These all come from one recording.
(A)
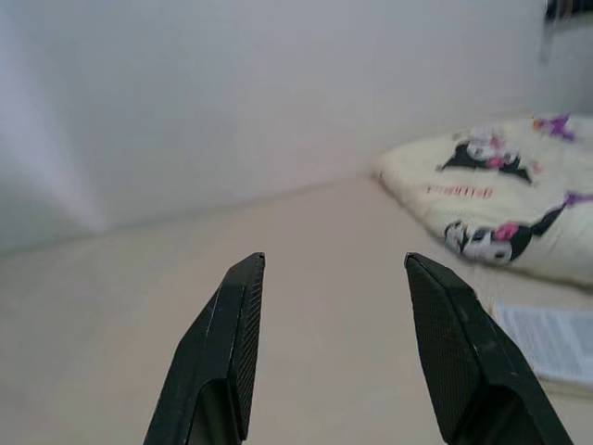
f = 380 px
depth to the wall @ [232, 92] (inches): 34.8
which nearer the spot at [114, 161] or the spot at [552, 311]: spot at [552, 311]
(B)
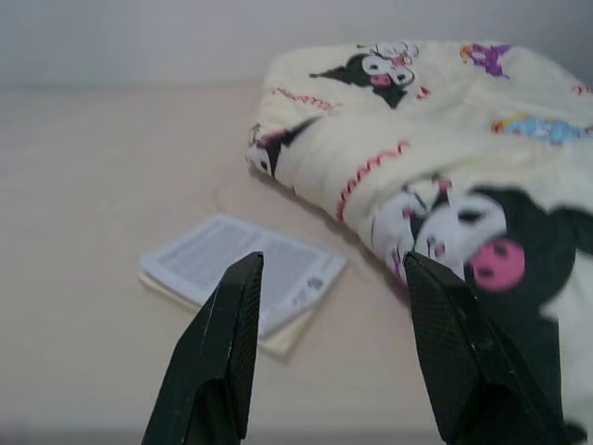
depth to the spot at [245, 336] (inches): 3.1
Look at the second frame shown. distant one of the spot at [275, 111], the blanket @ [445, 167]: spot at [275, 111]
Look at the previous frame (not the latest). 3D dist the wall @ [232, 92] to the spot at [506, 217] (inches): 25.5
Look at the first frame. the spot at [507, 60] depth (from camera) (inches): 38.6
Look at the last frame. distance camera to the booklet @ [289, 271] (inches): 15.8
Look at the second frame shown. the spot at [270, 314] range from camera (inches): 13.9
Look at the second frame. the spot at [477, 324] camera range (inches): 2.9
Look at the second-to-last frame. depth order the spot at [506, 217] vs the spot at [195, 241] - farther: spot at [195, 241]
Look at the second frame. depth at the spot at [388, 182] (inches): 14.6
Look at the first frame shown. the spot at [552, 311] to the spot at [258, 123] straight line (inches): 28.0
